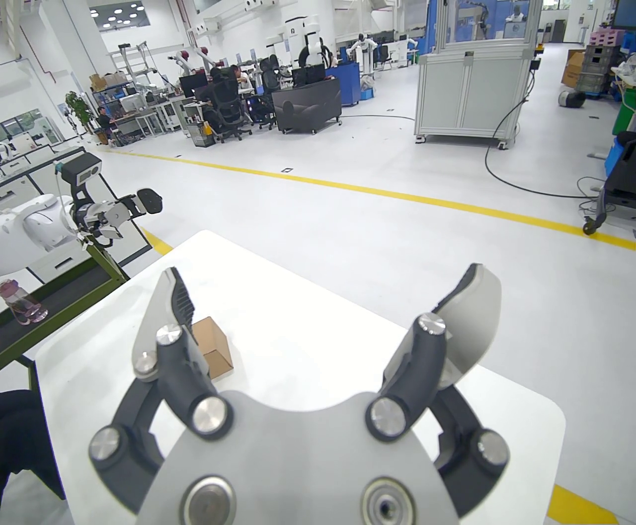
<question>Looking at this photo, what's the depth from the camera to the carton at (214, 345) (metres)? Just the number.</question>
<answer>0.42</answer>
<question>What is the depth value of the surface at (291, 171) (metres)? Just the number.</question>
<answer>2.61</answer>
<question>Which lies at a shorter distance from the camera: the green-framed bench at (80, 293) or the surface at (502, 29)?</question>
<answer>green-framed bench at (80, 293)</answer>
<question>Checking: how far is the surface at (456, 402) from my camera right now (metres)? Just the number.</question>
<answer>0.07</answer>
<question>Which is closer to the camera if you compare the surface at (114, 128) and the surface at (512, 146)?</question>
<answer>surface at (512, 146)</answer>
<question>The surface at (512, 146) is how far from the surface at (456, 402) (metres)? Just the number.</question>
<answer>3.43</answer>
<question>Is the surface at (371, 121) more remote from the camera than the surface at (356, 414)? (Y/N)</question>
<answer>Y.</answer>
